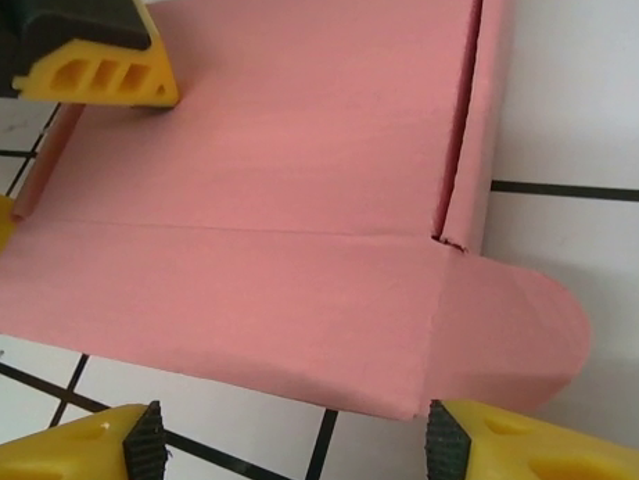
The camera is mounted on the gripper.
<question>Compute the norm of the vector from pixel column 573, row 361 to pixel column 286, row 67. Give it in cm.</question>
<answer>about 11.4 cm</answer>
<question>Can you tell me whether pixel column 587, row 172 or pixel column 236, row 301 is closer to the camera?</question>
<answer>pixel column 236, row 301</answer>
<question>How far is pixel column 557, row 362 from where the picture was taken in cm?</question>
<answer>about 13.1 cm</answer>
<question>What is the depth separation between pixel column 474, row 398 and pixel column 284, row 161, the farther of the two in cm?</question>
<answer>about 3.1 cm</answer>
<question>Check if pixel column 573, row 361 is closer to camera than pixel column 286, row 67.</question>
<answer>yes</answer>
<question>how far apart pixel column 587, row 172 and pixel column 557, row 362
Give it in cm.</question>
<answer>about 6.1 cm</answer>
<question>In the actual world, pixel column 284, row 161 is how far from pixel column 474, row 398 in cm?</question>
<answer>about 7.7 cm</answer>
